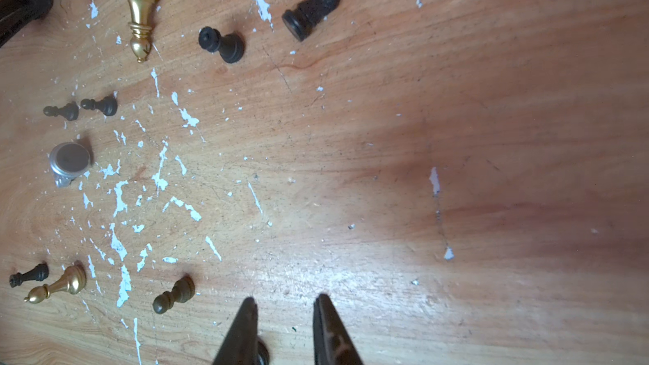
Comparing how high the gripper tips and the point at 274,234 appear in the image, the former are lower.
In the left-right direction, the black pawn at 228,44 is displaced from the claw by 37 mm left.
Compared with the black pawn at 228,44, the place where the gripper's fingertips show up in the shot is lower.
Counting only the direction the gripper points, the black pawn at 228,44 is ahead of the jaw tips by 117 mm.
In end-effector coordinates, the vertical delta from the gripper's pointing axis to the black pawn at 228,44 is 68 mm up.
